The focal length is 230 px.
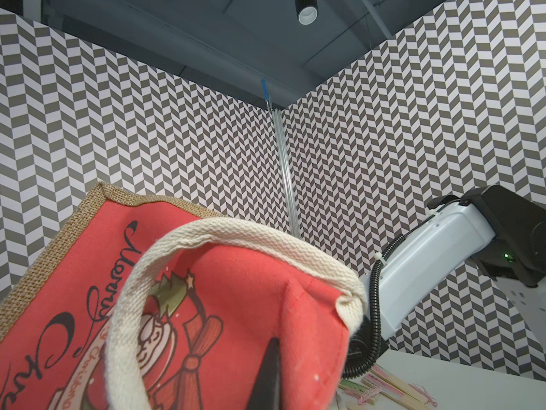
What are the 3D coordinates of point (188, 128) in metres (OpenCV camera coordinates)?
(-0.263, -0.221, 0.724)

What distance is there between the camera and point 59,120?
0.505m

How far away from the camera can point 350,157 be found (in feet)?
2.659

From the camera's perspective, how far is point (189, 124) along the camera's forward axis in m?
0.730

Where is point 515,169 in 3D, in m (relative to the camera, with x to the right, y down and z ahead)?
(0.567, -0.079, 0.543)

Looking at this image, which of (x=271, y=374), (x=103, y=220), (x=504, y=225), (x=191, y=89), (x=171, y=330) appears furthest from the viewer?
(x=191, y=89)

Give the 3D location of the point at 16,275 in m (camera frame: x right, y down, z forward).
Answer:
(-0.481, 0.124, 0.418)

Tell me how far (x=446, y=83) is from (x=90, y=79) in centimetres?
90.0

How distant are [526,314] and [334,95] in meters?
0.760

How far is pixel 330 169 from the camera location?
2.822 feet

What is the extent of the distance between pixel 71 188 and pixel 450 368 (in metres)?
1.003

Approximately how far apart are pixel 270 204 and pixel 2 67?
29.69 inches

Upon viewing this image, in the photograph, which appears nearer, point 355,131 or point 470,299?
point 470,299

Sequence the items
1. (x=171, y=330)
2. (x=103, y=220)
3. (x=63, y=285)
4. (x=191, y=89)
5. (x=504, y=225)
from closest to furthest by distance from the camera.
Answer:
(x=171, y=330) → (x=63, y=285) → (x=103, y=220) → (x=504, y=225) → (x=191, y=89)

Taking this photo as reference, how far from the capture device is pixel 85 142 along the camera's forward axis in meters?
0.533

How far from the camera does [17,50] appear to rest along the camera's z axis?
475 mm

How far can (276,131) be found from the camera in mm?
1023

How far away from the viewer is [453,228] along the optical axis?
0.840 feet

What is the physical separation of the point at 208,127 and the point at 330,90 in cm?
45.9

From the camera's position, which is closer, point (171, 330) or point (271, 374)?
point (271, 374)

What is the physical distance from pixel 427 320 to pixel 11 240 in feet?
3.268

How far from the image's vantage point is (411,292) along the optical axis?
0.244m

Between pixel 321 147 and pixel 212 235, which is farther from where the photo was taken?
pixel 321 147
